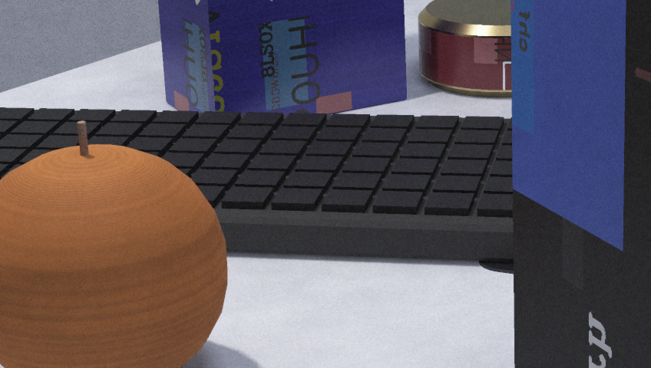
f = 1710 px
Range to the surface at <220, 284> (m)? -> Somewhere near 0.514 meters.
Which is closer to the camera if you compare the surface at <623, 57> and the surface at <74, 101>? -> The closer one is the surface at <623, 57>.
Compare the surface at <391, 158> with the surface at <12, 214>: which one is closer to the camera? -> The surface at <12, 214> is nearer.
